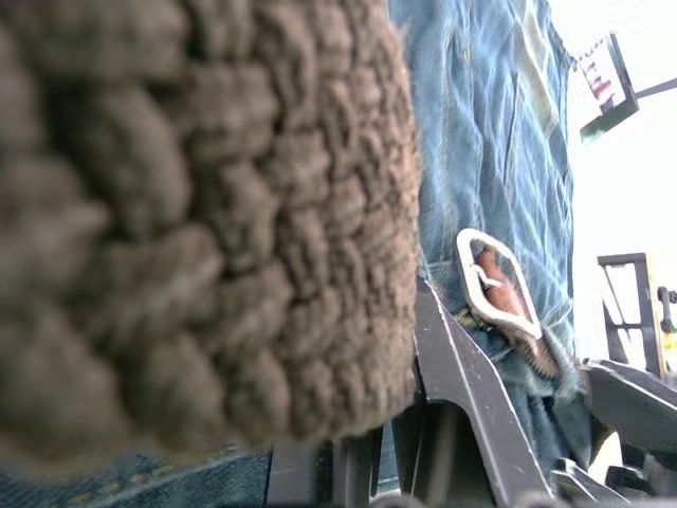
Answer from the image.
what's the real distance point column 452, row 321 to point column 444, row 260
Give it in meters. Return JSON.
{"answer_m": 0.103}

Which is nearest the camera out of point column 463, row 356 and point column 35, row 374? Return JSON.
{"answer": "point column 35, row 374"}

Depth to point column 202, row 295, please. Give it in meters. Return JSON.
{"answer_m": 0.042}

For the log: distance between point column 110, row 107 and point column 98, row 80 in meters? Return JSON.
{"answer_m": 0.003}

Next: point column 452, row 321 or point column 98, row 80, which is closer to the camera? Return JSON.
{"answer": "point column 98, row 80"}

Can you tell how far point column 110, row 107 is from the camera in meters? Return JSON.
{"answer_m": 0.044}

